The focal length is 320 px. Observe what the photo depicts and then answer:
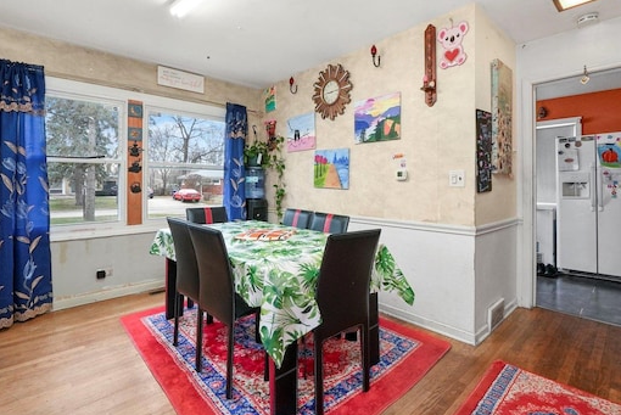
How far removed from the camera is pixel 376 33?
2768mm

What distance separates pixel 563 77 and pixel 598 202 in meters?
2.03

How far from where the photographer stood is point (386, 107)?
2.85 m

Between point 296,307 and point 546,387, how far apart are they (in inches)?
61.0

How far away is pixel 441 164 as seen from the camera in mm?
2479

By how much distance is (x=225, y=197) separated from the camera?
4270mm

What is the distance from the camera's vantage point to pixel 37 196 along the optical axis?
2977 mm

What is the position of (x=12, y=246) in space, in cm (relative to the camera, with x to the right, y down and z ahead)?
(-247, 31, 286)

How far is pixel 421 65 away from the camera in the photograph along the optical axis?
2571 millimetres

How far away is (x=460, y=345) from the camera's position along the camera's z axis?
2332 mm

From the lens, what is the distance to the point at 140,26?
2.74m

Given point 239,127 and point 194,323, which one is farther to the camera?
point 239,127

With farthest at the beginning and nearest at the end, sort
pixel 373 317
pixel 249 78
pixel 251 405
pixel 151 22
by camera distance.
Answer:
pixel 249 78, pixel 151 22, pixel 373 317, pixel 251 405

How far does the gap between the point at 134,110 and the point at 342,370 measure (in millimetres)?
3276

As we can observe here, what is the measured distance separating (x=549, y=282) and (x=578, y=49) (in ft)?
8.60

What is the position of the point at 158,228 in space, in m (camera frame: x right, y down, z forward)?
(-1.70, 0.22, 3.76)

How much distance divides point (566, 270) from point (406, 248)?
287 centimetres

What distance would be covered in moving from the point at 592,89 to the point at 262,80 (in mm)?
4311

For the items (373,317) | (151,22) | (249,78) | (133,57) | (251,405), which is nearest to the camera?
(251,405)

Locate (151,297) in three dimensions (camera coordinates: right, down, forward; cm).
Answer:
(-163, 92, 349)

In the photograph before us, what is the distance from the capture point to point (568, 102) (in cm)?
421

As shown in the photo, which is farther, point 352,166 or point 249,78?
point 249,78

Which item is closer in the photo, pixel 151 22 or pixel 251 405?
pixel 251 405
